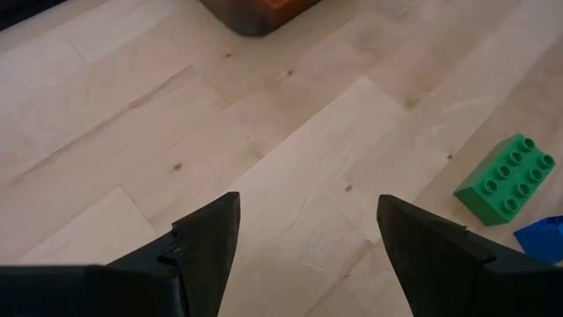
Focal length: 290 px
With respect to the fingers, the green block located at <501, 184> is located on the right.
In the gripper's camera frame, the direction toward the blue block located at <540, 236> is down.
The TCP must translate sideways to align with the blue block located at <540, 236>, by 15.9 cm to the right.
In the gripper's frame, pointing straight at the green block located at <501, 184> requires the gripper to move down.
